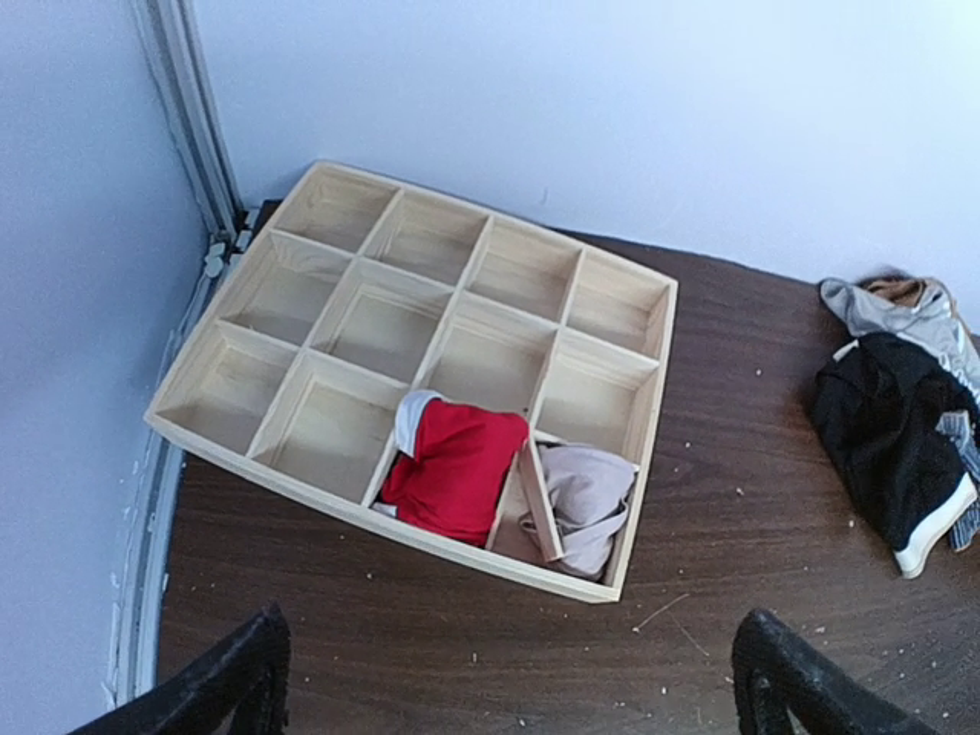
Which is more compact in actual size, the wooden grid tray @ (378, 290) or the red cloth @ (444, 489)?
red cloth
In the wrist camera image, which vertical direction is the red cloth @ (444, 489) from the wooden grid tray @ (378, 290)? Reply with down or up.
down
